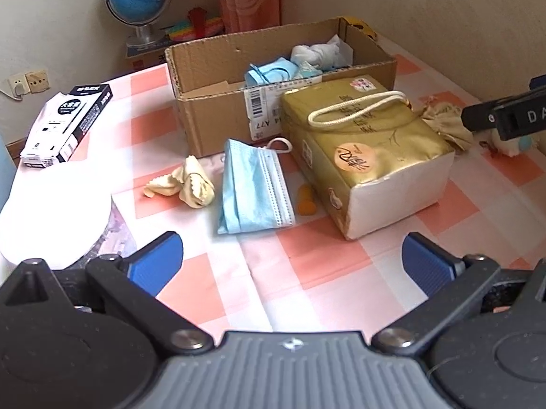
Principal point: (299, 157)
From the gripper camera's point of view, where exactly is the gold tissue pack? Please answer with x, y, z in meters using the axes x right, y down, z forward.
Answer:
(0.057, 0.011, 0.236)
